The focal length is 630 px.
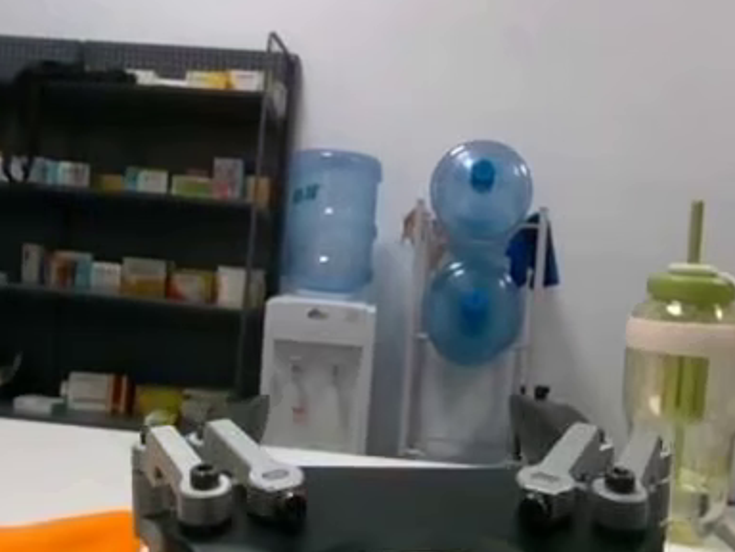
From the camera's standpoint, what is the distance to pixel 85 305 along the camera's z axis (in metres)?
2.081

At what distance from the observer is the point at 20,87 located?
1787 millimetres

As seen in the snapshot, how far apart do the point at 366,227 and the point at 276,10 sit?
81.2cm

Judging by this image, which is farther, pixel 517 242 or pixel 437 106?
pixel 437 106

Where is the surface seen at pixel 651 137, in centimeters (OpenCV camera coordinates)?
(88.7, -43.4, 194.9)

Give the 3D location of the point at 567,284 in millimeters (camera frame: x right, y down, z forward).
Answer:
(636, 27, 2004)

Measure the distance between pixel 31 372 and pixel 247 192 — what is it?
3.149 feet

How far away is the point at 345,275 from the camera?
5.799 feet

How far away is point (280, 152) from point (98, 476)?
153.7 centimetres

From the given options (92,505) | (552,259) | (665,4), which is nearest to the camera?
(92,505)

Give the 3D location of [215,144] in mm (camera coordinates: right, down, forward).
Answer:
(-494, -424, 2013)

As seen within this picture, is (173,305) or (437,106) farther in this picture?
(437,106)

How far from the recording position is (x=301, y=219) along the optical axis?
1760 mm

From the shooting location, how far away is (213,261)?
2.062 meters

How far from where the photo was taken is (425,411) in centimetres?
204.3

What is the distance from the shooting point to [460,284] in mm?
1676

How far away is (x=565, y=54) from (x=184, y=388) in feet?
5.319

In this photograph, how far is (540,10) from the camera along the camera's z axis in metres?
1.949

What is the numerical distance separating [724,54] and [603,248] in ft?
2.286

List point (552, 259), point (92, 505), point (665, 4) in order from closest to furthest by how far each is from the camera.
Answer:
point (92, 505), point (552, 259), point (665, 4)

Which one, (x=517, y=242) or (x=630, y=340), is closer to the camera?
(x=630, y=340)

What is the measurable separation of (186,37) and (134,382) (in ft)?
3.745

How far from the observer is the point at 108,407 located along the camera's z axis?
1.973 meters
